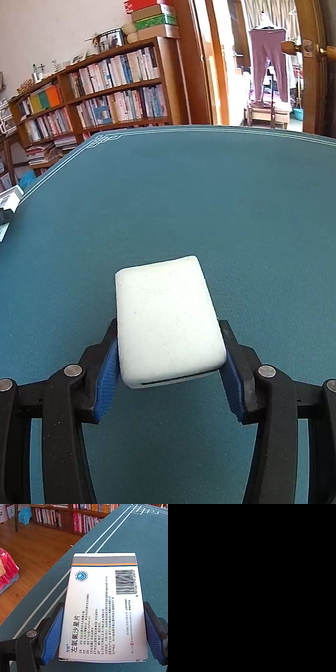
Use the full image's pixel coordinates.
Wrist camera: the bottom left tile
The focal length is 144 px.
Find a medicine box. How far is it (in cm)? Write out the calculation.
Pixel: (103, 608)
Opposite edges: (63, 608), (143, 607)
Span in the image = sqrt((143 - 63)^2 + (608 - 607)^2) = 80 px
Physical span: about 6.4 cm
Depth = focal length * physical span / span in the image = 144 * 6.4 / 80 = 11.5 cm
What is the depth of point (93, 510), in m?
1.482
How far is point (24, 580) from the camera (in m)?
1.139
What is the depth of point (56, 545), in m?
1.560
